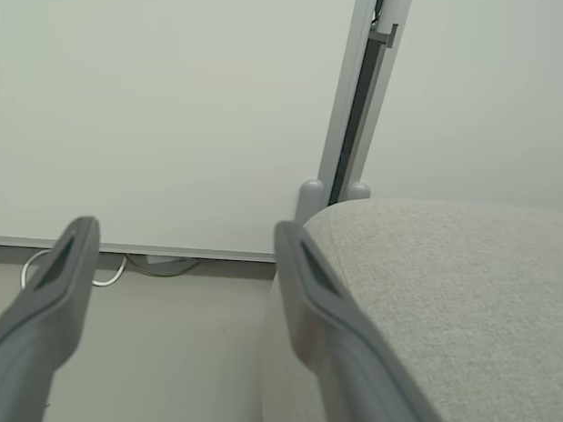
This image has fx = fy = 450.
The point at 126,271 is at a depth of 0.849 meters.
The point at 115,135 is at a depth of 0.689 meters.
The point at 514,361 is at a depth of 0.305 meters.
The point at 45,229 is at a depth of 0.753 meters.
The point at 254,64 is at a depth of 0.670 meters.
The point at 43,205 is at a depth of 0.731 meters.
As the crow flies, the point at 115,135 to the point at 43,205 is 0.198 meters.
